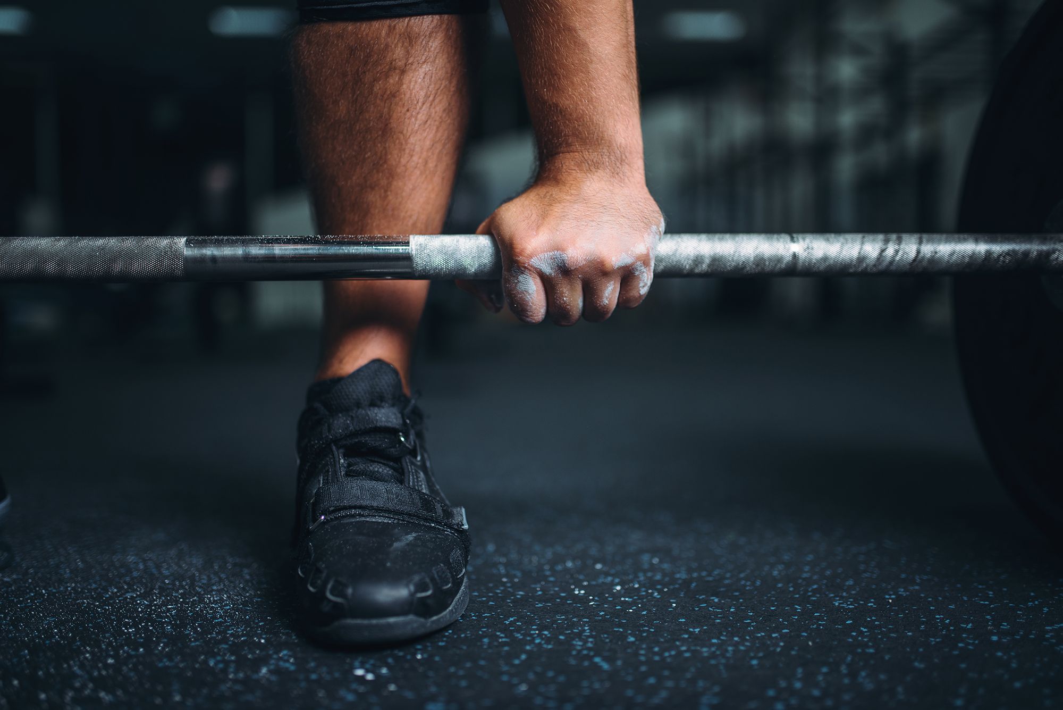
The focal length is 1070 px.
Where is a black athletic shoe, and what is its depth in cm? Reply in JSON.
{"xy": [372, 518], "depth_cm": 70.0}
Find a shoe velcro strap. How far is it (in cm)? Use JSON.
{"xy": [386, 502], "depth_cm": 71.4}
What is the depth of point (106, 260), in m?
0.720
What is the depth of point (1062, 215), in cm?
78.1
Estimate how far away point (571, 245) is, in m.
0.697
